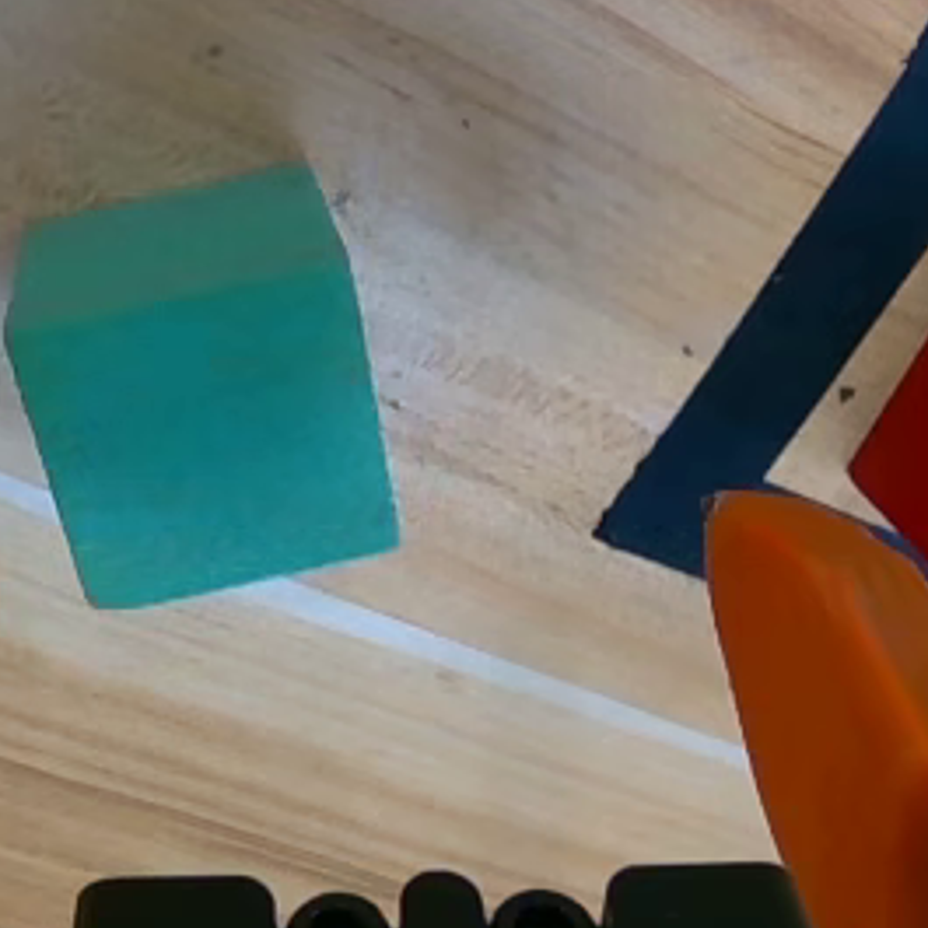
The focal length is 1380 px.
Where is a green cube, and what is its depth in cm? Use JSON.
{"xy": [183, 337], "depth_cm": 15.7}
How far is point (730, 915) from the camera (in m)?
0.075
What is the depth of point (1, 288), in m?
0.194
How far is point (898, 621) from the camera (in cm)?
11.2
